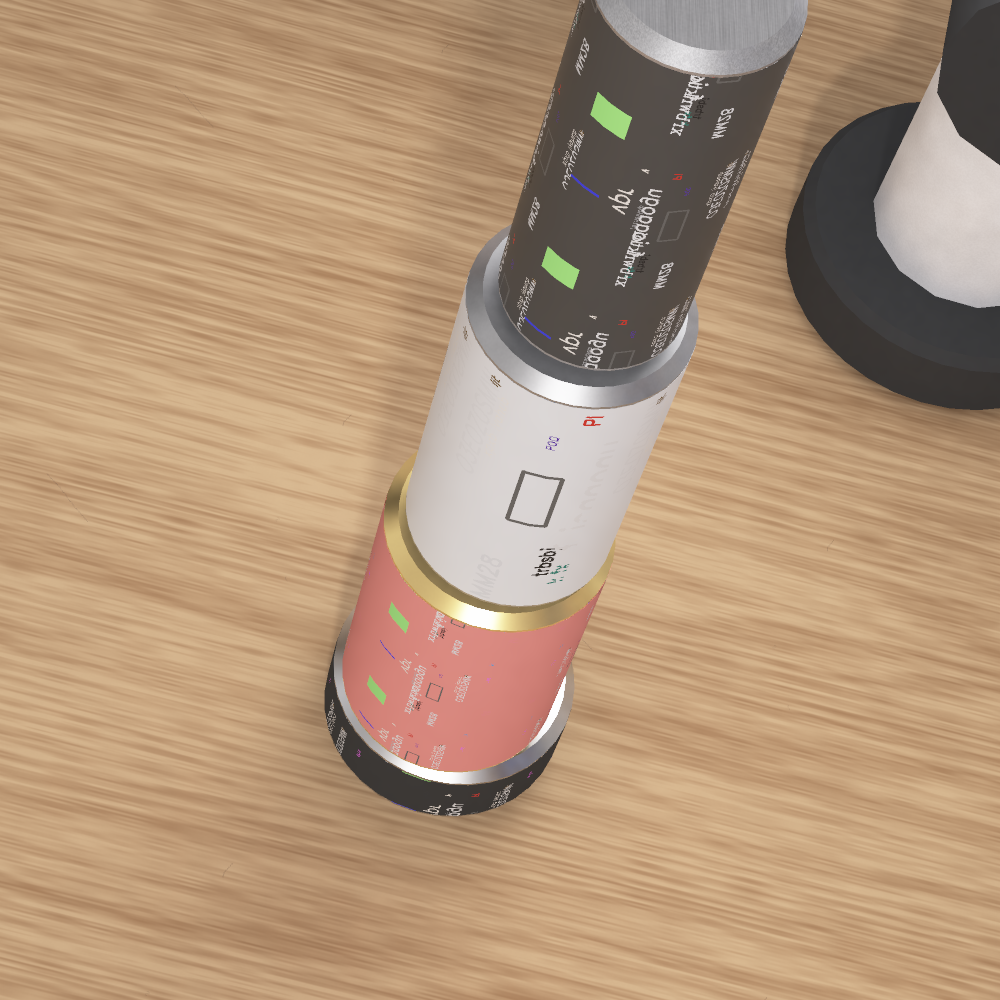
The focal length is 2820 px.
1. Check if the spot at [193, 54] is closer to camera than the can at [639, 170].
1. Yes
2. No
2
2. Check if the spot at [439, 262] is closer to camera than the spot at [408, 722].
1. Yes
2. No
2
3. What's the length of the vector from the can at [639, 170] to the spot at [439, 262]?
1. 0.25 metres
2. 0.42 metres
2
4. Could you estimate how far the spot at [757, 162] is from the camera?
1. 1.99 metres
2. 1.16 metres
2
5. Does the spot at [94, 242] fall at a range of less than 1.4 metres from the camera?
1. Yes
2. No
1
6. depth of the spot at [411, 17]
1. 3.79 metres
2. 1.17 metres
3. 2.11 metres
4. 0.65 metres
2
